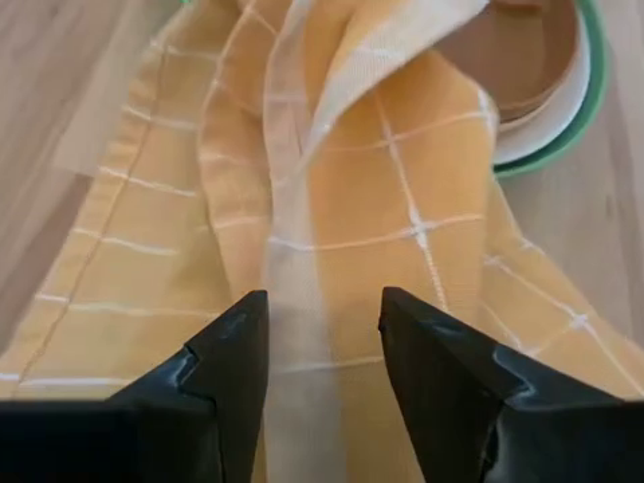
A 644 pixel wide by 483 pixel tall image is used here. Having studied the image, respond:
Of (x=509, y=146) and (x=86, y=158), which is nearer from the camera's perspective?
(x=86, y=158)

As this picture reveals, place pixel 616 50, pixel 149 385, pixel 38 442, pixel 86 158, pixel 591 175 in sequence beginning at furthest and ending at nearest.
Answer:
pixel 616 50 → pixel 591 175 → pixel 86 158 → pixel 149 385 → pixel 38 442

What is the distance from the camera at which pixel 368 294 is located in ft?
0.47

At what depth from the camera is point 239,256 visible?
0.16 meters

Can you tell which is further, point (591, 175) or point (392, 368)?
point (591, 175)

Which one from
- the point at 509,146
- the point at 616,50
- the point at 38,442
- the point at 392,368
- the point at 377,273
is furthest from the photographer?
the point at 616,50

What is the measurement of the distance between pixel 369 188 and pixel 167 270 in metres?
0.09

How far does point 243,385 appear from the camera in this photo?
7.3 cm

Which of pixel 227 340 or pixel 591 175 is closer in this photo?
pixel 227 340

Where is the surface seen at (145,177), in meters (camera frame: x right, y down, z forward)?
(-0.078, -0.028, 0.187)

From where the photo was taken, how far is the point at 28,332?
0.16m

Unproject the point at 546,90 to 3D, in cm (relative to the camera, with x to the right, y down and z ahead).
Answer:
(12.6, -8.5, 25.8)

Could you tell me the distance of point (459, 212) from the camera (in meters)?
0.15

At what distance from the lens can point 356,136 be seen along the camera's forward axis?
0.17 meters

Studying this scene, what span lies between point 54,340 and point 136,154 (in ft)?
0.28

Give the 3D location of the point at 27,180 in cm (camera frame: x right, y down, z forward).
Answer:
(-12.7, -2.6, 17.7)

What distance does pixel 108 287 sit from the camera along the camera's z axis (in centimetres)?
16.7

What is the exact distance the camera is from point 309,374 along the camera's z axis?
5.33 inches

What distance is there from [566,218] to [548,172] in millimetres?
30

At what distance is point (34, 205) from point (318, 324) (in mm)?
132

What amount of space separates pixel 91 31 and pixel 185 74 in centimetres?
6.0

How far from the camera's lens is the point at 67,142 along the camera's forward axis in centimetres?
18.9

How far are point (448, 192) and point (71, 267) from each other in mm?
147
